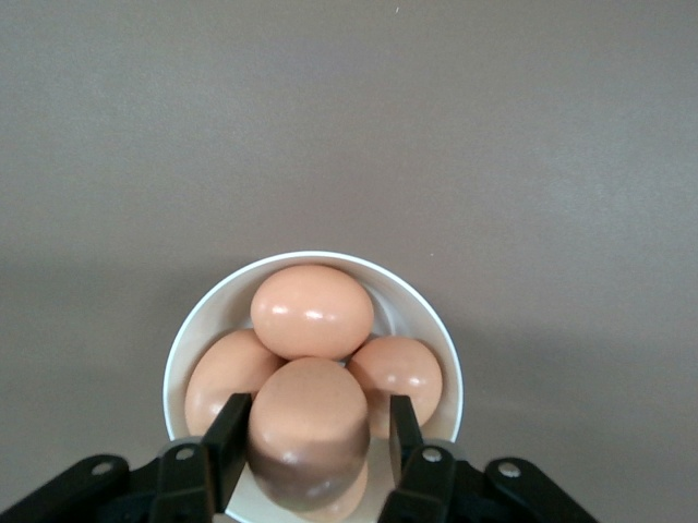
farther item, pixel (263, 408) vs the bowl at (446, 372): the bowl at (446, 372)
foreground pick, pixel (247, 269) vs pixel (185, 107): pixel (247, 269)
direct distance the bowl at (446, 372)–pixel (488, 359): 5.3 cm
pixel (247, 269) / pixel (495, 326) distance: 12.9 cm
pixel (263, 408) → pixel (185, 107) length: 14.7 cm
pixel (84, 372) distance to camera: 20.9 cm
